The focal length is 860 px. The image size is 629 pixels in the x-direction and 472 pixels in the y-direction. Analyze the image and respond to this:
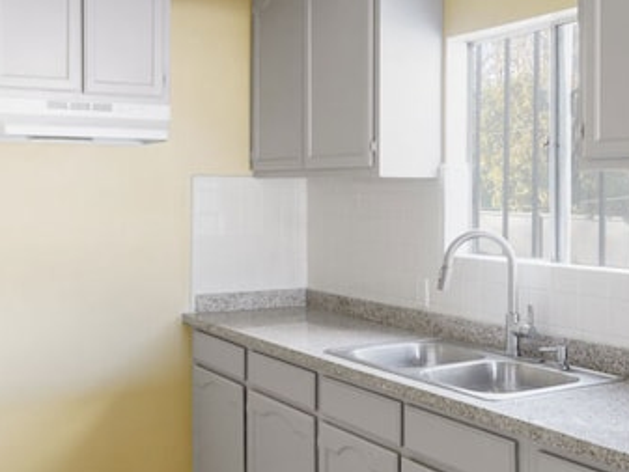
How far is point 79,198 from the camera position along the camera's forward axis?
361 cm

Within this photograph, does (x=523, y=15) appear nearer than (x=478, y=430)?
No

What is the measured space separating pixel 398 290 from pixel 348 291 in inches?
14.8

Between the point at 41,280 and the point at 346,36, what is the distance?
1.59 meters

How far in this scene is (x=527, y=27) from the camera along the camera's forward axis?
2.99m

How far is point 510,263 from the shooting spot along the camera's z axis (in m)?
2.90

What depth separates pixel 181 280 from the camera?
153 inches

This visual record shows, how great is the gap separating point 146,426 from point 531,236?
1.88 meters

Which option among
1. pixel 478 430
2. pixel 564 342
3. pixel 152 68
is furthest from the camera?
pixel 152 68

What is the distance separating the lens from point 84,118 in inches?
129

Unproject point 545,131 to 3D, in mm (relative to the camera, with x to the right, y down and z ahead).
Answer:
(809, -367, 3017)

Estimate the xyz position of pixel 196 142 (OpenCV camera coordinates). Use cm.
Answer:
(-54, -43, 389)

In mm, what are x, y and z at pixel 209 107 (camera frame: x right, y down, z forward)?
(-480, -591, 3915)

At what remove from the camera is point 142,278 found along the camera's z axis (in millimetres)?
3776

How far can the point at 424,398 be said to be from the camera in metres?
2.43

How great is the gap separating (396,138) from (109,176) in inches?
50.9

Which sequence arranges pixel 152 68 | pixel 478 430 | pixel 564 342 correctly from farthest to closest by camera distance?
pixel 152 68, pixel 564 342, pixel 478 430

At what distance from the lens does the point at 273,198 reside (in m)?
4.11

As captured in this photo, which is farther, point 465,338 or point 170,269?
point 170,269

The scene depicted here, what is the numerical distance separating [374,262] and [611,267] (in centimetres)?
118

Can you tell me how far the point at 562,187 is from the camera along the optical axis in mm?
2961

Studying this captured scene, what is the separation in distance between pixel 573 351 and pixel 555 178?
608 millimetres
